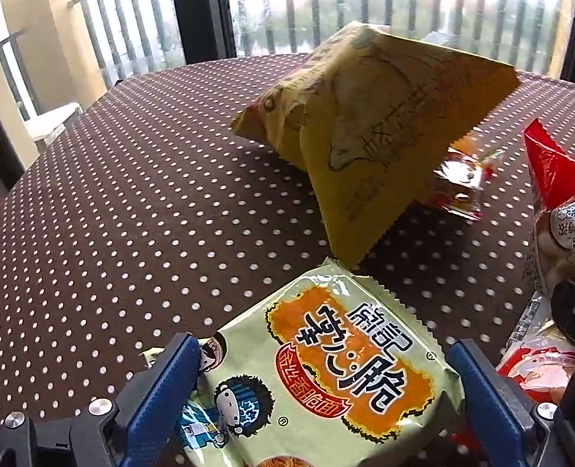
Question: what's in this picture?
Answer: Several snack-style packets, including a pale green one and a mustard-yellow one, sit on a dark brown surface with white polka dots, with dark gripper fingers at the bottom edge.

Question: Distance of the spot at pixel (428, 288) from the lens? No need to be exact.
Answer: 14 centimeters

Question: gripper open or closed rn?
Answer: Open, fingers spread apart

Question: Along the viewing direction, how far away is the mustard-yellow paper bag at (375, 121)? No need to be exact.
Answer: 14 centimeters

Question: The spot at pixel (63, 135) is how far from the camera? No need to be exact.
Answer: 33 centimeters

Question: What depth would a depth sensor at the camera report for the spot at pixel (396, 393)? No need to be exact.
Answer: 9 centimeters

